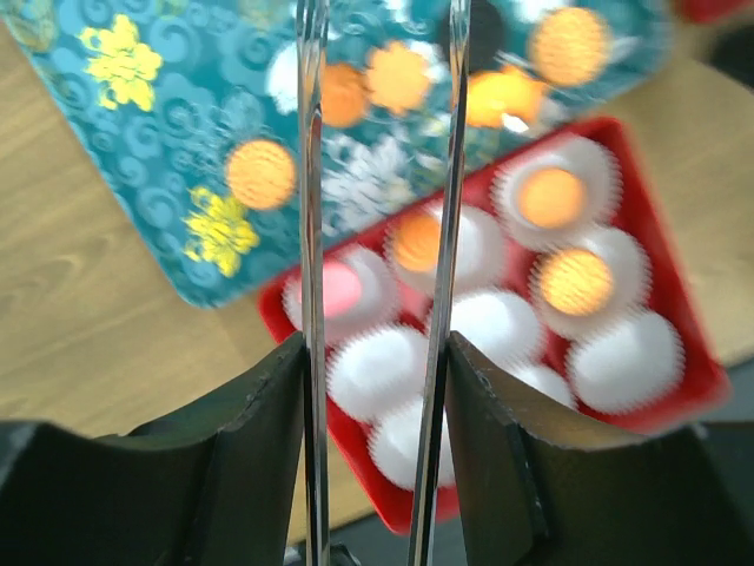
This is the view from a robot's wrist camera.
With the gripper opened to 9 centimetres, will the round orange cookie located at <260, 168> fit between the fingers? Yes
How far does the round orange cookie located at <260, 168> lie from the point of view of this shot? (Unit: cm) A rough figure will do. From where the picture was taken, the round orange cookie located at <260, 168> is about 32 centimetres away.
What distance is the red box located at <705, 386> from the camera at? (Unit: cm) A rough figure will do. Looking through the camera, the red box located at <705, 386> is about 31 centimetres away.
